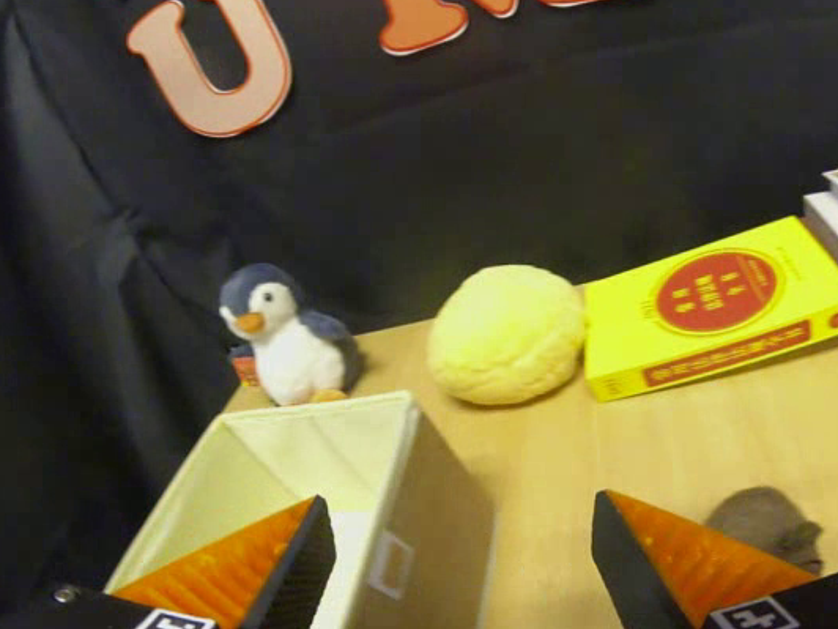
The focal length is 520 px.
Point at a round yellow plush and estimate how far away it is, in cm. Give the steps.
Location: (504, 346)
Endpoints: (430, 334), (583, 334)
Size in pixels = 583 - 430 = 153 px
True size ≈ 14.8 cm
Distance = focal length × true size / size in pixels = 520 × 14.8 / 153 = 50.3 cm
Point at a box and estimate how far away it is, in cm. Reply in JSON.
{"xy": [358, 451], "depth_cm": 37.2}
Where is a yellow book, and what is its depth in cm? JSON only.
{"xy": [736, 301], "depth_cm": 44.6}
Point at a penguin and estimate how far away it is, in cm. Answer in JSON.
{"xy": [309, 357], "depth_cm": 59.5}
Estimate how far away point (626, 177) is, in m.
0.64
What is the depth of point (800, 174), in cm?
57.7
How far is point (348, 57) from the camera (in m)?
0.62
